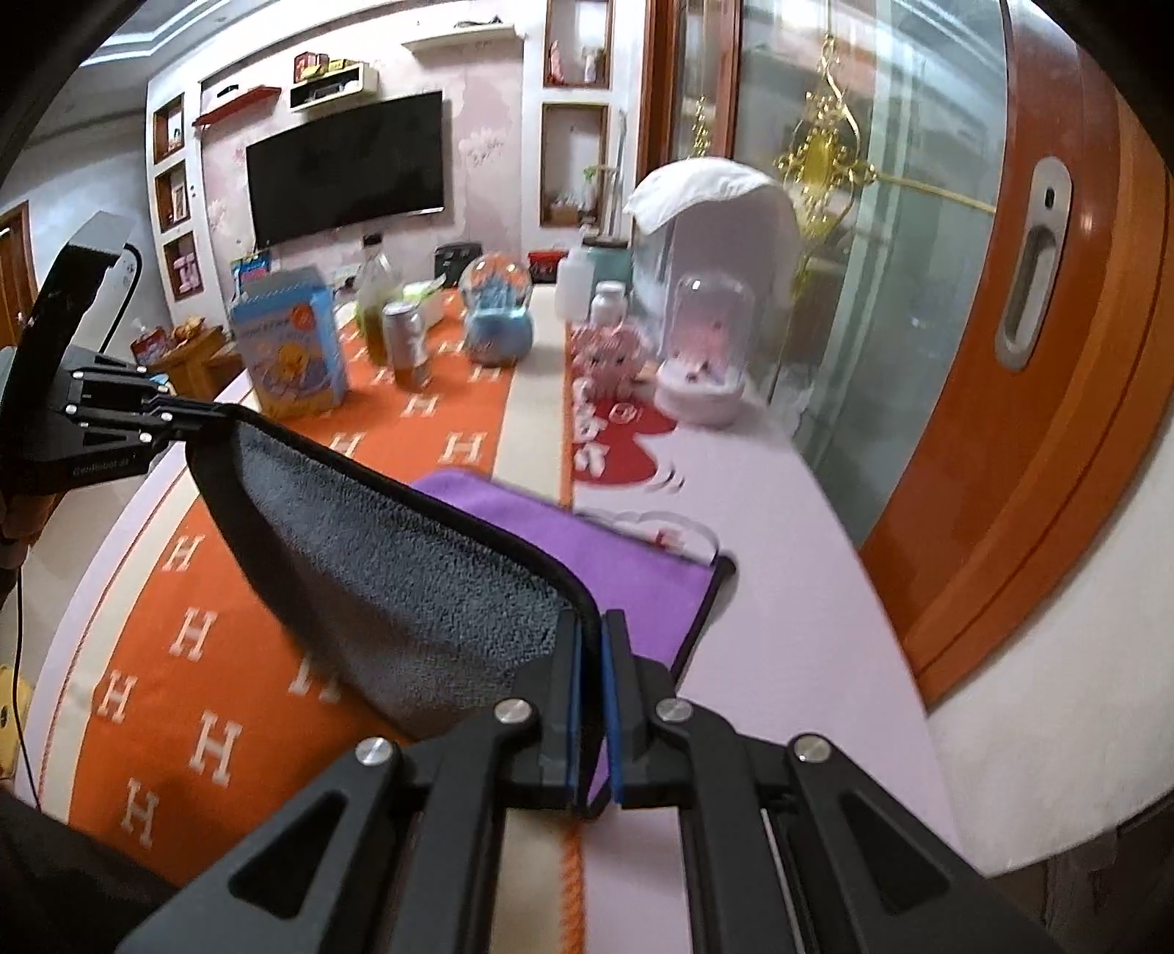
(1) What's the pink toy at pixel column 605, row 356's width?
Solution: 0.091 m
(2) Please give distance of the pink toy at pixel column 605, row 356 from the blue snow globe at pixel column 495, row 286.
Solution: 0.193 m
